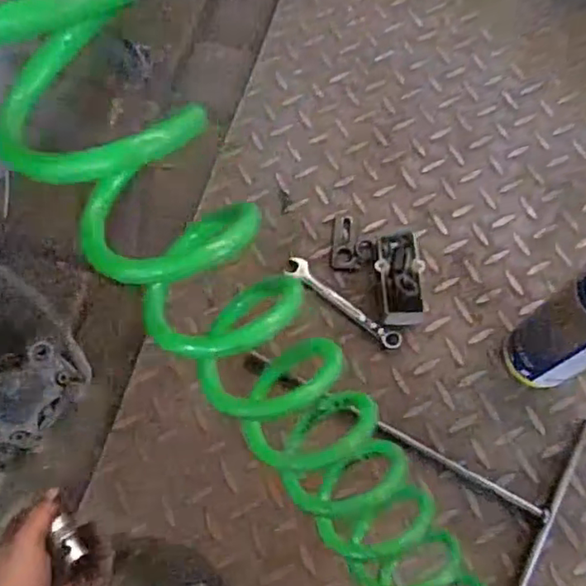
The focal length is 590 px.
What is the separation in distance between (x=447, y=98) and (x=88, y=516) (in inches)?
22.66

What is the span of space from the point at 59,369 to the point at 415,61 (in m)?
0.520

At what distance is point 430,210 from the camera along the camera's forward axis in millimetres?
633

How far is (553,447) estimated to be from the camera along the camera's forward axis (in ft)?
1.775

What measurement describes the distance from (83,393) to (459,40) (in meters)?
0.579

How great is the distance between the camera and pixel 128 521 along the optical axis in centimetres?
51.3

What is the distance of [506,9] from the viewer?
0.756 meters

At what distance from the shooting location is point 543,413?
0.552 m

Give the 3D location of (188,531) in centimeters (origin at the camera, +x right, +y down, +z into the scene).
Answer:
(-9.3, 21.3, 51.2)

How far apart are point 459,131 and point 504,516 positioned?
0.407 m

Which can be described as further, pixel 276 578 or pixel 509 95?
pixel 509 95

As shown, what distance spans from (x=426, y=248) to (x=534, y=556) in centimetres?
30.3

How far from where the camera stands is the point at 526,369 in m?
0.539

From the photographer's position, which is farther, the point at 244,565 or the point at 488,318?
the point at 488,318

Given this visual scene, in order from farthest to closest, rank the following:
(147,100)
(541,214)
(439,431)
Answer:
(147,100)
(541,214)
(439,431)

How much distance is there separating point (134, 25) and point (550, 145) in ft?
1.643

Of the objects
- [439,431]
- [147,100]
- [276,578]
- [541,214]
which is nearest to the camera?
[276,578]

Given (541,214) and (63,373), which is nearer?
(63,373)

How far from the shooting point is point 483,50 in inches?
28.39

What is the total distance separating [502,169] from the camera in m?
0.655

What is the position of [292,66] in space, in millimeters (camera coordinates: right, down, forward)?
(-2, -261, 710)

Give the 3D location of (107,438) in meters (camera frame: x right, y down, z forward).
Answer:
(-0.173, 0.135, 0.536)

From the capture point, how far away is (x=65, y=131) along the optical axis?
2.188 feet
